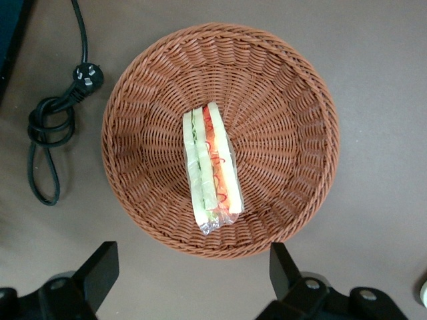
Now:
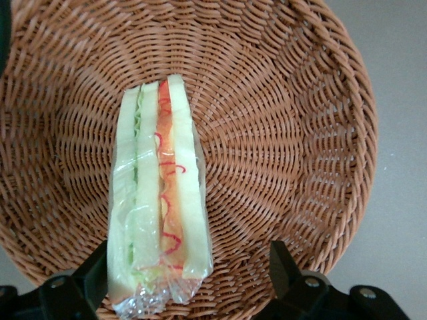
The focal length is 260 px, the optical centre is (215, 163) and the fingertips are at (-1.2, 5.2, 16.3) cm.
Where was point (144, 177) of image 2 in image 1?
[204, 167]
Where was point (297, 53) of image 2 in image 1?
[285, 78]
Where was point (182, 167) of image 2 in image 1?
[223, 159]
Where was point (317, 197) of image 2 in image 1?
[308, 165]
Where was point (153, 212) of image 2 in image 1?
[212, 183]
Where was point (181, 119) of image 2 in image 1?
[219, 131]
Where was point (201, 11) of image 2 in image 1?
[222, 58]
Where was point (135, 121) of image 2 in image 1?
[193, 134]
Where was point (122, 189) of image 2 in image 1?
[194, 174]
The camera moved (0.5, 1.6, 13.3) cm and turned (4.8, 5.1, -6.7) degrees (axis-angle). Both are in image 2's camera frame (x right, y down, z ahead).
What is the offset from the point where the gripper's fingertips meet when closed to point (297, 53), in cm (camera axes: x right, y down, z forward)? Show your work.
Same point in image 1: (285, 78)
Lens distortion: small
With the camera's turn undone = (285, 78) rotated by (-4.8, -5.1, 6.7) degrees = (267, 110)
Shift in y = 110 − 53 = 57 px
Pixels from centre = 110 − 163 = -53 px
Depth = (focal length × move down − pixels from centre × move ahead) / shift = (260 × 1.6 − (-53) × 13.3) / 57 = (416 − (-704.9)) / 57 = 1120.9 / 57 = 19.7 cm
Right of the camera = (x − centre x) × depth / focal length = (297 − 215) × 19.7 / 260 = 6.2 cm
Down from the camera = (y − centre y) × depth / focal length = (53 − 163) × 19.7 / 260 = -8.3 cm
Offset = (right, down, depth) − fingertips = (6.2, -8.3, 19.7) − (-1.2, 5.2, 16.3) = (7.4, -13.5, 3.4) cm
Between the fingers? no
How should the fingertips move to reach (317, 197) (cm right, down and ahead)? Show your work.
Same point in image 1: (308, 165)
Lens distortion: small
With the camera's turn undone = (308, 165) rotated by (-4.8, -5.1, 6.7) degrees = (281, 196)
Shift in x = 281 − 317 = -36 px
Pixels from centre = 281 − 215 = 66 px
Depth = (focal length × move right − pixels from centre × move ahead) / shift = (260 × 0.5 − 66 × 13.3) / (-36) = (130 − 877.8) / (-36) = -747.8 / (-36) = 20.8 cm
Right of the camera = (x − centre x) × depth / focal length = (317 − 215) × 20.8 / 260 = 8.2 cm
Down from the camera = (y − centre y) × depth / focal length = (197 − 163) × 20.8 / 260 = 2.7 cm
Offset = (right, down, depth) − fingertips = (8.2, 2.7, 20.8) − (-1.2, 5.2, 16.3) = (9.4, -2.5, 4.5) cm
Between the fingers? no
